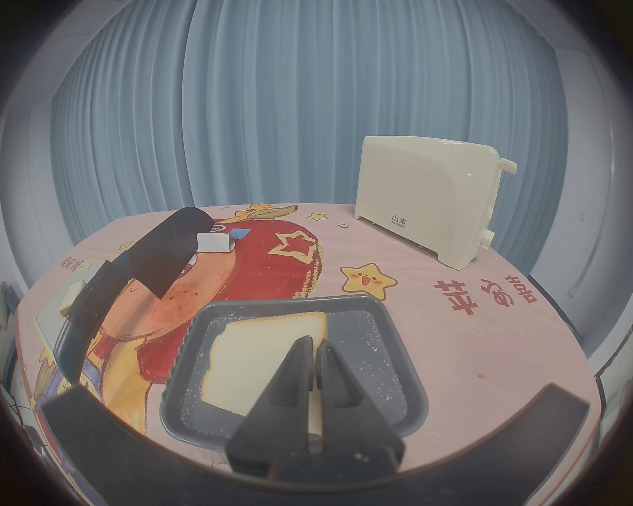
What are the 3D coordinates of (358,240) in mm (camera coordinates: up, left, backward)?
(20, -65, -257)

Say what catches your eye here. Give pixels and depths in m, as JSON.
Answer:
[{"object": "tray", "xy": [379, 368], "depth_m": 0.097}]

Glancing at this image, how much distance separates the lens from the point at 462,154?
0.142 m

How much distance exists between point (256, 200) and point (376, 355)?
0.950 metres

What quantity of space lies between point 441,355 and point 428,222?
0.553 feet

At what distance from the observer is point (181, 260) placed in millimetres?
183

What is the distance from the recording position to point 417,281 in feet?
0.569

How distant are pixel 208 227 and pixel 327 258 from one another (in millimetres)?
194

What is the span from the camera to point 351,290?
166 millimetres

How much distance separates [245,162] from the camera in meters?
0.796

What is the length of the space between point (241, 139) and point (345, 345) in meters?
0.996

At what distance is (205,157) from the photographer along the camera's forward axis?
0.763 metres

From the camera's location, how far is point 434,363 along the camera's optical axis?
0.095 m

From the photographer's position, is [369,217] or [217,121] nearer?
[369,217]

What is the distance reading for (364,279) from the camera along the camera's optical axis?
7.09 inches

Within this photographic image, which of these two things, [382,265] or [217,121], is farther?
[217,121]

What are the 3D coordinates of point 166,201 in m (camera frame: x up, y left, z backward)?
(0.339, 0.968, -0.864)

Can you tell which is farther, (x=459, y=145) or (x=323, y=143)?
(x=323, y=143)
